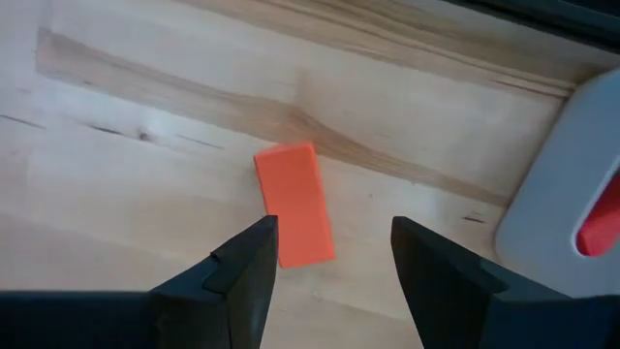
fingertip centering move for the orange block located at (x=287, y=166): Left by 22 millimetres / up by 9 millimetres
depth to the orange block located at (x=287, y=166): 151 millimetres
